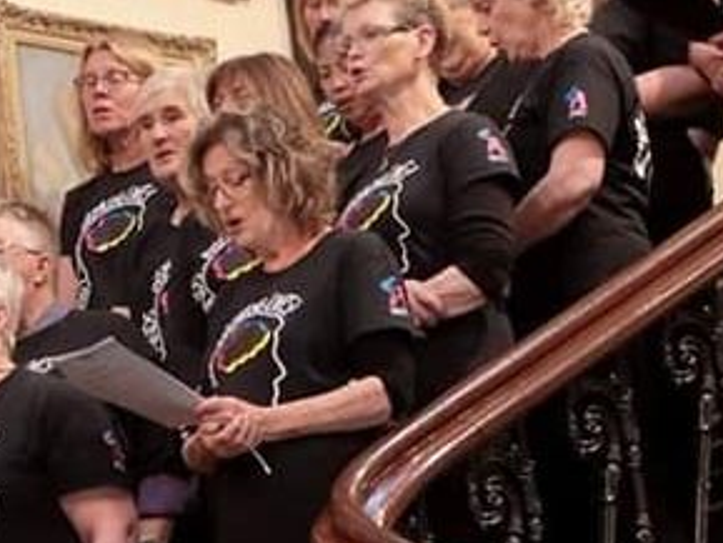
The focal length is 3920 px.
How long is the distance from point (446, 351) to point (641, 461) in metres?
0.37

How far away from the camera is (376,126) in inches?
268

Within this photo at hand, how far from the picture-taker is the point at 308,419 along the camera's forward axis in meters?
6.07

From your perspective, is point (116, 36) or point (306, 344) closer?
point (306, 344)

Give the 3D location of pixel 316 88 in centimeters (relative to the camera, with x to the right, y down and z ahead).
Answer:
(-10, -41, 883)

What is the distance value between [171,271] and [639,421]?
1.02 m

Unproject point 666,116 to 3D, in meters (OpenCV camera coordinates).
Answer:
(0.56, -0.29, 7.30)

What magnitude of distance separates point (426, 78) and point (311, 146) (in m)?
0.32

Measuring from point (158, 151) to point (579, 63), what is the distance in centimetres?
99

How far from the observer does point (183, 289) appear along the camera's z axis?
7018mm

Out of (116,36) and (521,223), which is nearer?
(521,223)

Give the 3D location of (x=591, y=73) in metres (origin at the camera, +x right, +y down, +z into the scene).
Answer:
(0.39, -0.34, 6.71)

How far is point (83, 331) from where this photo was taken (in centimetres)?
690

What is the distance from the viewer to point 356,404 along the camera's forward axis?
6.10 metres

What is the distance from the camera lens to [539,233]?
6.73m

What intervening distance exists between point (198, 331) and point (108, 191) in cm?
71

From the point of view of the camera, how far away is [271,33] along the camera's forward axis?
377 inches

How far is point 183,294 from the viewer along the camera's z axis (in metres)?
7.01

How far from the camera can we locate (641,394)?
652cm

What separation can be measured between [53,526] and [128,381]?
1.53ft

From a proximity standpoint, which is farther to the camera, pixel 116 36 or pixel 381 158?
pixel 116 36
